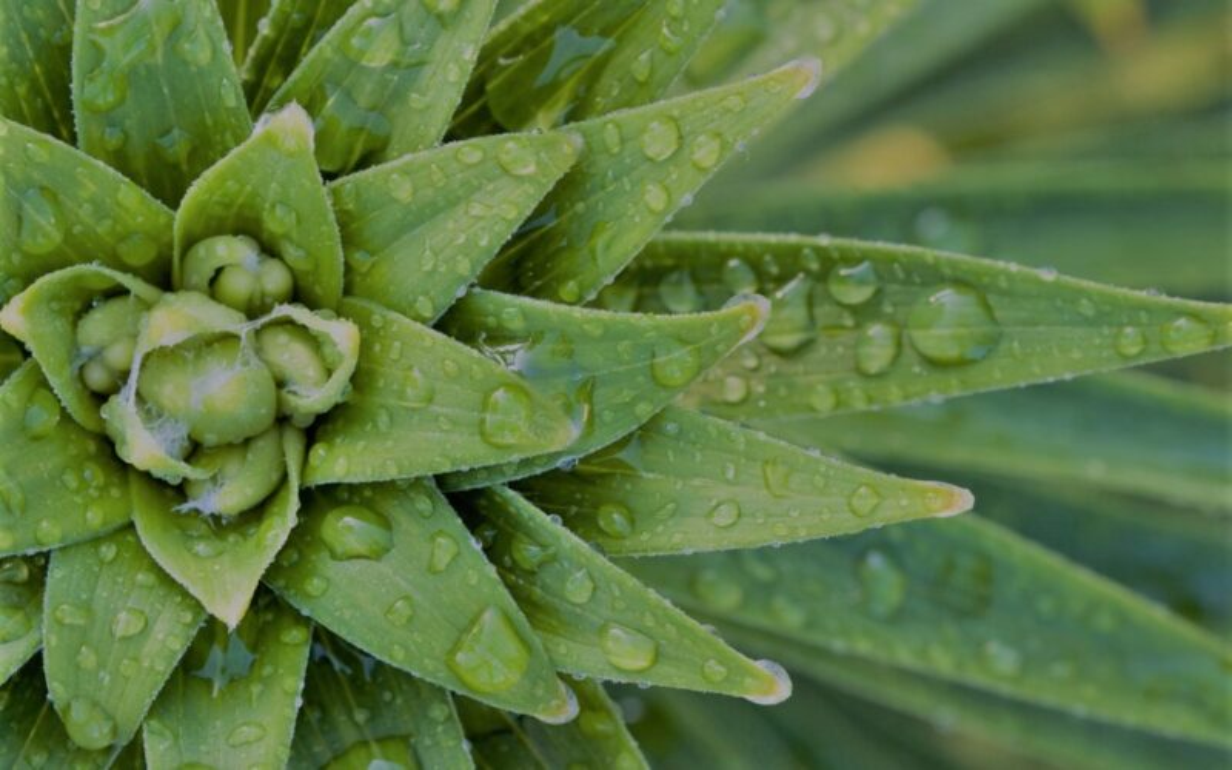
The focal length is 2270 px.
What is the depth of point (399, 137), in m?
0.123
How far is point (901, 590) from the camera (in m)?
0.161
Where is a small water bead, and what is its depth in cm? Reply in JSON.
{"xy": [954, 325], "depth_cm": 13.3}
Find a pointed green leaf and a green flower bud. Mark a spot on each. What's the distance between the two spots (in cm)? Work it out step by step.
Pointed green leaf: at (724, 490), depth ~ 12.3 cm
Green flower bud: at (211, 390), depth ~ 11.8 cm
Offset across the image ~ 2.8 cm
Depth offset = 12.3 - 11.8 = 0.5 cm
Distance = sqrt(offset across the image**2 + depth offset**2) = sqrt(2.8**2 + 0.5**2) = 2.8 cm
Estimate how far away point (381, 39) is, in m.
0.122
